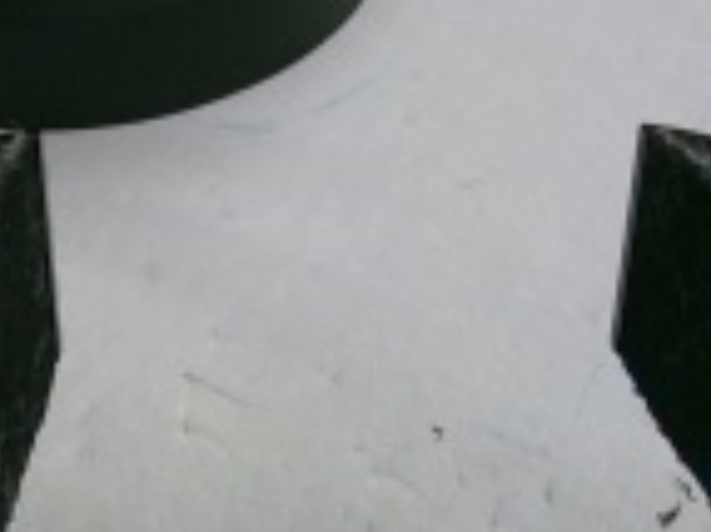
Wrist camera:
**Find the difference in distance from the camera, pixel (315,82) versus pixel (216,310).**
4.9 cm.

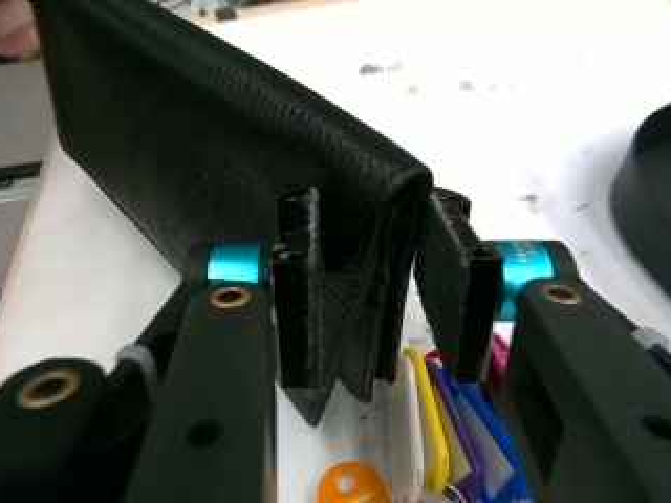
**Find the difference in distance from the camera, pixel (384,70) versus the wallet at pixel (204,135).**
20.1 cm.

